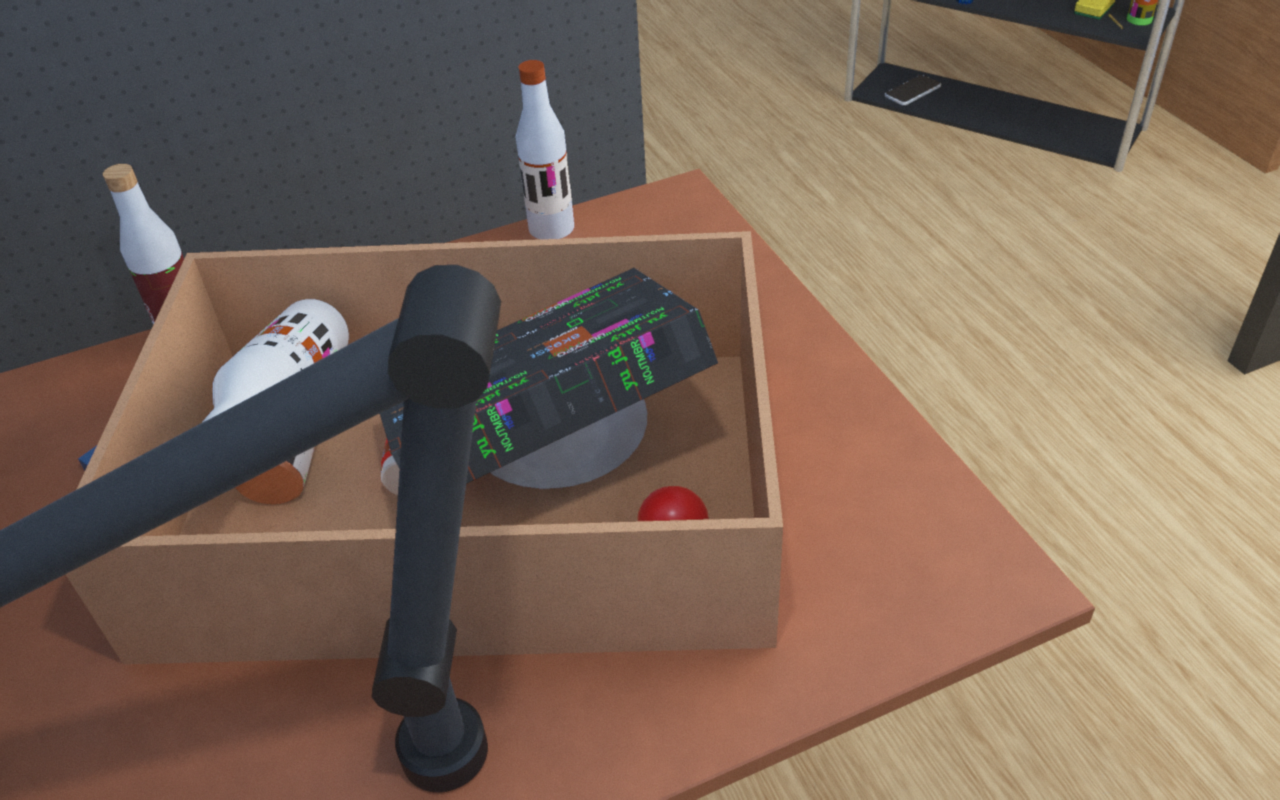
**Question:** What's the depth to the box near column 578, row 367? Measure in cm. Answer in JSON.
**Answer:** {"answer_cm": 101}

**Question:** The spot at pixel column 1173, row 499 vs the spot at pixel column 444, row 748: how much deeper into the scene is the first? Measure in cm. Answer in JSON.
**Answer:** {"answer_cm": 109}

**Question:** Depth of the bottle near column 144, row 240 from the viewer? Measure in cm. Answer in JSON.
**Answer:** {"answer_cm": 129}

**Question:** I'd like the distance from the camera to the spot at pixel column 174, row 396. Measure in cm. Answer in JSON.
**Answer:** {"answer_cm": 117}

